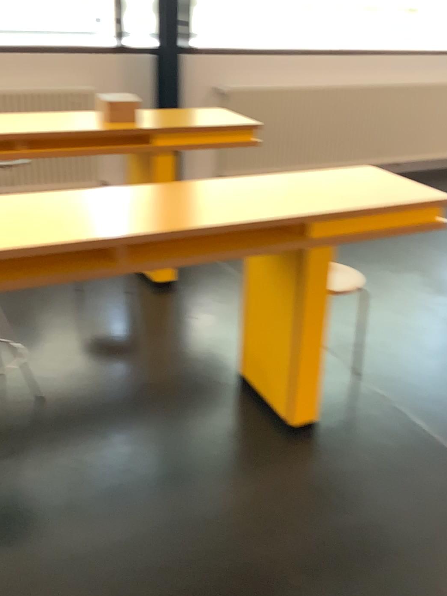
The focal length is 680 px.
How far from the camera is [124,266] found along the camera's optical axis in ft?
6.56

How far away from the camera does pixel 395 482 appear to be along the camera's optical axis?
2382mm

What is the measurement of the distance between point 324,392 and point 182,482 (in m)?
0.74

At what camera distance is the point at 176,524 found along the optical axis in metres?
2.16

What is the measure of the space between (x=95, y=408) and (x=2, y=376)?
47 centimetres

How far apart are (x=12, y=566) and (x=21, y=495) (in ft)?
0.98

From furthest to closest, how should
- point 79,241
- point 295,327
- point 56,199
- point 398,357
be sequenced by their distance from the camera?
point 398,357 → point 295,327 → point 56,199 → point 79,241

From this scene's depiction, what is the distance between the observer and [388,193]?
8.27 feet

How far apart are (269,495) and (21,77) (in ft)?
12.2

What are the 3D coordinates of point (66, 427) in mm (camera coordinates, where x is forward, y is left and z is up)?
(2602, 589, -488)

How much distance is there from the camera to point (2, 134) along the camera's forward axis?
3.27 m

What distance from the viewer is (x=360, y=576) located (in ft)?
6.53

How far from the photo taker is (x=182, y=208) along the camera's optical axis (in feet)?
7.27

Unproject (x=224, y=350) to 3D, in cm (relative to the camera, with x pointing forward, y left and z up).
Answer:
(322, -1, -25)

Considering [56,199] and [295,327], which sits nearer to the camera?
[56,199]

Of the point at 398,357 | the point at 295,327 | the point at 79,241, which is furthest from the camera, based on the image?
the point at 398,357

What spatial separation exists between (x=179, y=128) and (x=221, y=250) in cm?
168

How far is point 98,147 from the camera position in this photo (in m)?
3.29

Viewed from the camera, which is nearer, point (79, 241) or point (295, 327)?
point (79, 241)

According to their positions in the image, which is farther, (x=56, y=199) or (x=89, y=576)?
(x=56, y=199)

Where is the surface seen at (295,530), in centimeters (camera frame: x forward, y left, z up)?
(215, -23, -73)

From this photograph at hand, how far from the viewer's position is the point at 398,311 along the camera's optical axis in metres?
3.65

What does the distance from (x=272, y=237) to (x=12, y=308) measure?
1782mm
